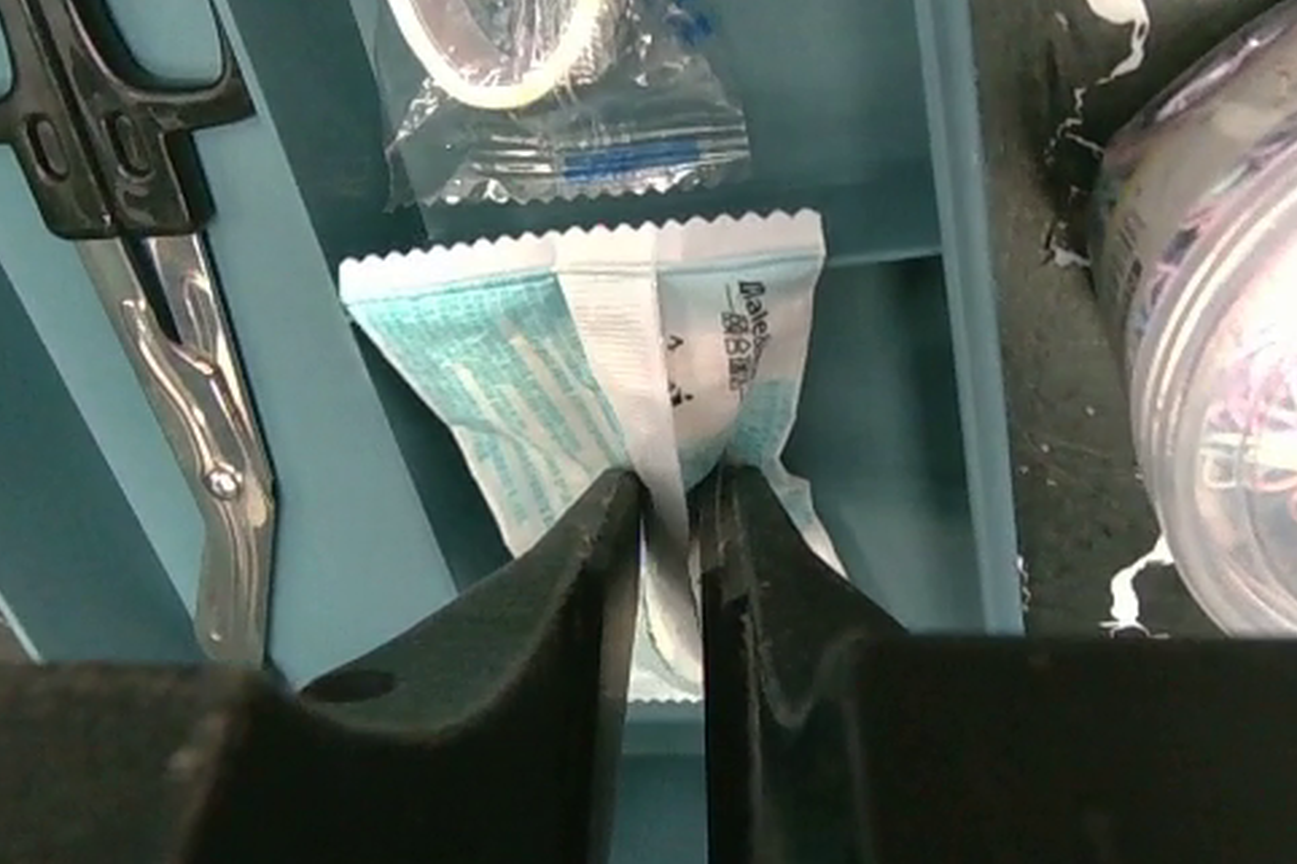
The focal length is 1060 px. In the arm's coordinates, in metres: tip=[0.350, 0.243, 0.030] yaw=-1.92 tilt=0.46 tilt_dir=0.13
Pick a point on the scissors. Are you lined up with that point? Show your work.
Scissors: pixel (100, 135)
Where the gripper would land: (671, 487)
Gap right in the picture ≈ -0.083 m
Gap up in the picture ≈ 0.043 m
Picture right, in the arm's axes = (cos(yaw), sin(yaw)) = (cos(-1.92), sin(-1.92)) = (-0.342, -0.940)
Picture up, in the arm's axes = (-sin(yaw), cos(yaw)) = (0.940, -0.342)
Move = gap right * picture right + gap up * picture up = -0.083 * (-0.342, -0.940) + 0.043 * (0.940, -0.342) = (0.069, 0.063) m
Goal = tip + move = (0.350, 0.243) + (0.069, 0.063) = (0.419, 0.306) m
Length of the move = sqrt(0.069^2 + 0.063^2) = 0.093 m
Lined up (within 0.02 m)? 0.093 >= 0.02, so no
